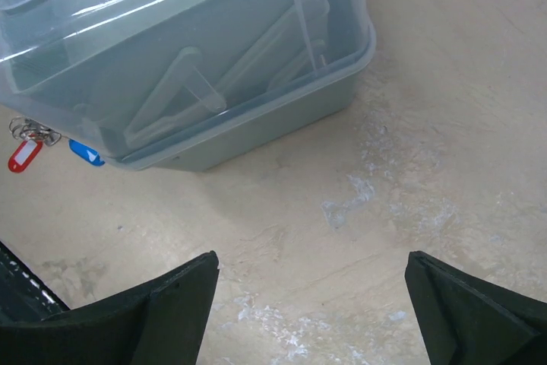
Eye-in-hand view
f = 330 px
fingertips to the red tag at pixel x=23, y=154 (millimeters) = 403
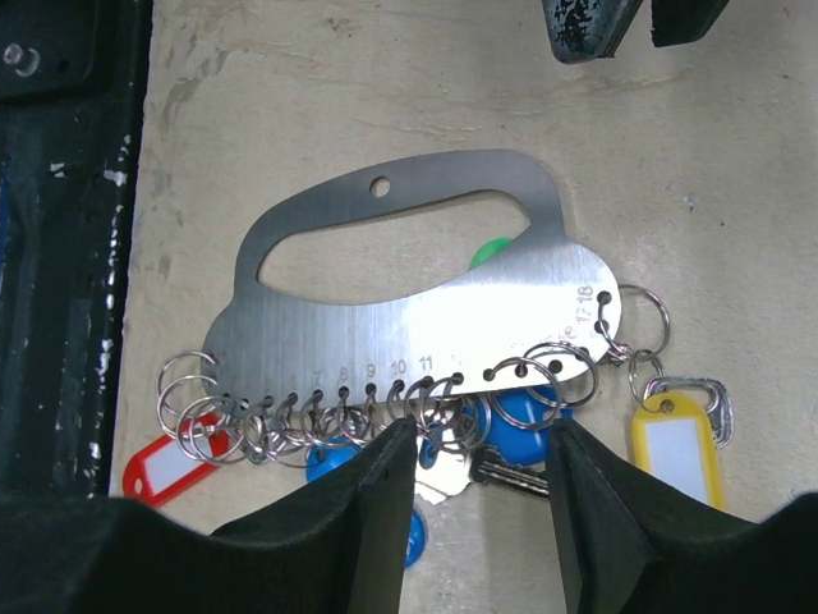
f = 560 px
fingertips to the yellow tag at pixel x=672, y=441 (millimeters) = 54
